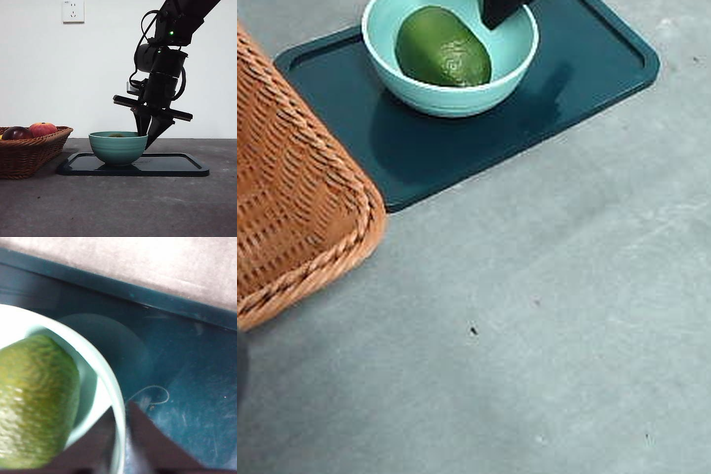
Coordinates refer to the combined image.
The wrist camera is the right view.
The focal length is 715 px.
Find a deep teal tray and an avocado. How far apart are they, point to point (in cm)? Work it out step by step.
Deep teal tray: pixel (591, 78), depth ≈ 55.6 cm
Avocado: pixel (443, 48), depth ≈ 49.5 cm
Difference in the image plane ≈ 11.0 cm
Depth difference = 55.6 − 49.5 = 6.1 cm
Total distance = √(difference in the image plane² + depth difference²) = √(11.0² + 6.1²) = 12.6 cm
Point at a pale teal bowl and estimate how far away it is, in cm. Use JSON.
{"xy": [413, 95], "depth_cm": 48.1}
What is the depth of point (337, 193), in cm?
41.0
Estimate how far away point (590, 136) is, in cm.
52.4
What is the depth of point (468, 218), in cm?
47.0
